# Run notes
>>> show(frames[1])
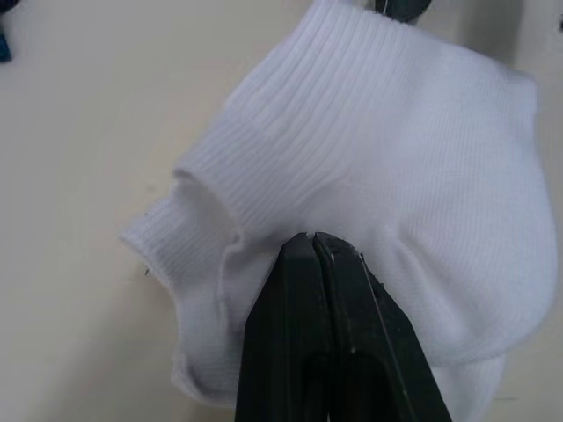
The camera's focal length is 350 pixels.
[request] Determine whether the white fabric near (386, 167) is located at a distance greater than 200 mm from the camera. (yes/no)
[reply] no
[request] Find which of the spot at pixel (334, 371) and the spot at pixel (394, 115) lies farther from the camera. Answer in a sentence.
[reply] From the camera's viewpoint, the farther of the spot at pixel (334, 371) and the spot at pixel (394, 115) is the spot at pixel (394, 115).
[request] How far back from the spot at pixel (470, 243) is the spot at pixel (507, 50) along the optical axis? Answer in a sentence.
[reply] Along the viewing axis, the spot at pixel (507, 50) lies beyond the spot at pixel (470, 243) by 80 mm.
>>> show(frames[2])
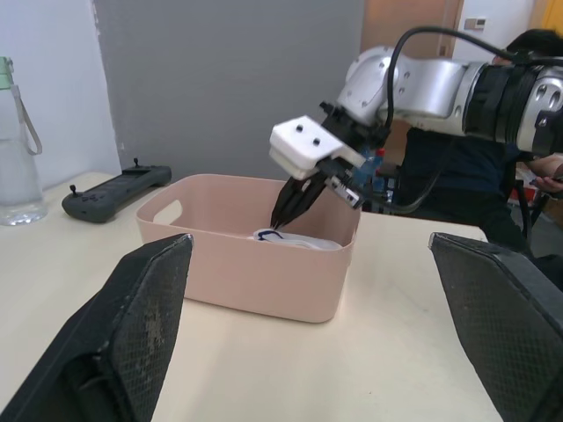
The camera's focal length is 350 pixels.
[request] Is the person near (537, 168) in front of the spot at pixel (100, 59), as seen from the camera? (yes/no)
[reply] no
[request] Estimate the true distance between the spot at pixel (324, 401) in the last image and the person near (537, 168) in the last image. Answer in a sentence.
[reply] The direct distance between the spot at pixel (324, 401) in the last image and the person near (537, 168) in the last image works out to 1105 mm.
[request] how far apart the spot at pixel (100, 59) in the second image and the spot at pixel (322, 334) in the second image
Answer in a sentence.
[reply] The vector from the spot at pixel (100, 59) in the second image to the spot at pixel (322, 334) in the second image has a length of 792 mm.
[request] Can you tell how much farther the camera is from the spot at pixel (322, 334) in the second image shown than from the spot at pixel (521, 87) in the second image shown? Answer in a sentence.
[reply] From the camera, the spot at pixel (322, 334) in the second image shown is more distant than the spot at pixel (521, 87) in the second image shown by 76 mm.
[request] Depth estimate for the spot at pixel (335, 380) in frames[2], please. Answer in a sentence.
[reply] The estimated depth of the spot at pixel (335, 380) in frames[2] from the camera is 296 mm.
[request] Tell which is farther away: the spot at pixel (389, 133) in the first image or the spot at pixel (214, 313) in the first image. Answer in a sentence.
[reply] Depth comparison of the spot at pixel (389, 133) in the first image and the spot at pixel (214, 313) in the first image: the farther is the spot at pixel (389, 133) in the first image.
